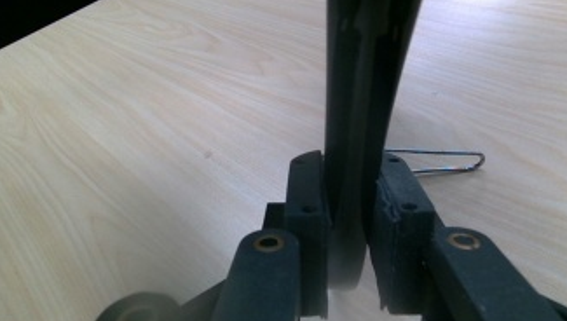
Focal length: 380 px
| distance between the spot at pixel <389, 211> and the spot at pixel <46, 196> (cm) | 27.5 |
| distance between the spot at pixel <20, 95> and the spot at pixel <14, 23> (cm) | 31.7 |
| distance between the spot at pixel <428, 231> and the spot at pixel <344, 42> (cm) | 4.0 |
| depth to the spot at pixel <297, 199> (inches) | 3.2 |
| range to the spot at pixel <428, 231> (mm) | 74 |
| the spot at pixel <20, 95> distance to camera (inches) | 15.8 |
